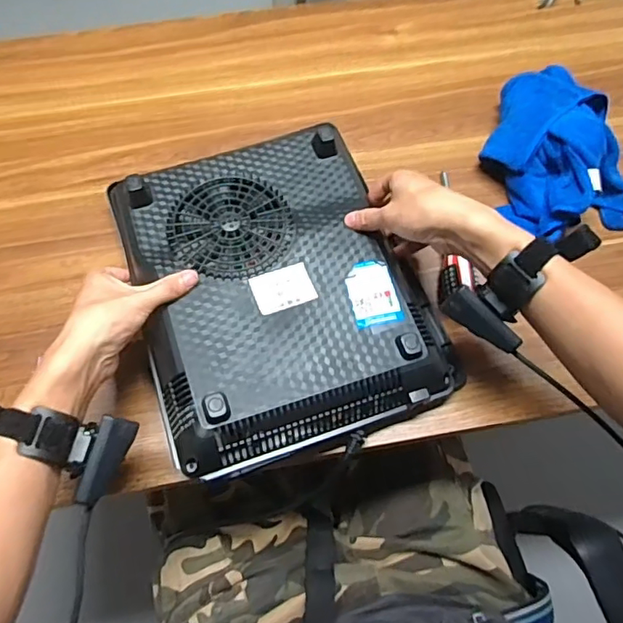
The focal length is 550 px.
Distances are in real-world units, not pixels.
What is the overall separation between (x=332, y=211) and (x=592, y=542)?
44.7 centimetres

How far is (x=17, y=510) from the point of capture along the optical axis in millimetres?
377

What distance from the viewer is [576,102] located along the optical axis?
1.973 feet

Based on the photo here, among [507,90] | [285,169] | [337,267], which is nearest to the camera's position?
[337,267]

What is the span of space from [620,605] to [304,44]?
0.752 m

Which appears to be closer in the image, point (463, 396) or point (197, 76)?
point (463, 396)

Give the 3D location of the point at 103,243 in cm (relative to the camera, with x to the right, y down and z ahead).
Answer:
(-23.2, -7.6, 60.9)

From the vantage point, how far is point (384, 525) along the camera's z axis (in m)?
0.677

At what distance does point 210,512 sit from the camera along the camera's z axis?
0.675m

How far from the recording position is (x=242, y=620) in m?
0.609

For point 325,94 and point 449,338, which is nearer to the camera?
point 449,338

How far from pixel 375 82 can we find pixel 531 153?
0.225 m

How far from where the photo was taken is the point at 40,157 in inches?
25.69

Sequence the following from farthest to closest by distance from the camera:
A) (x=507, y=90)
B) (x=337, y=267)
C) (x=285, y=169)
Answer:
1. (x=507, y=90)
2. (x=285, y=169)
3. (x=337, y=267)

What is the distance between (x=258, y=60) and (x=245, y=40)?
0.035m

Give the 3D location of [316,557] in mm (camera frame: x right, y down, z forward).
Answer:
(7, 295, 655)

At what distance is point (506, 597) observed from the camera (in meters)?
0.629

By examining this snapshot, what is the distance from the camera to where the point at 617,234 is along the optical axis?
625 millimetres

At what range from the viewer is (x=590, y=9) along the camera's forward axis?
0.760 metres

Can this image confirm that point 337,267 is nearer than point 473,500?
Yes

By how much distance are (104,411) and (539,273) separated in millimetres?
418

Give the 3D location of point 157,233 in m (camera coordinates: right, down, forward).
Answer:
(-0.154, -0.078, 0.546)

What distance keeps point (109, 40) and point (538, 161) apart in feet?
1.855
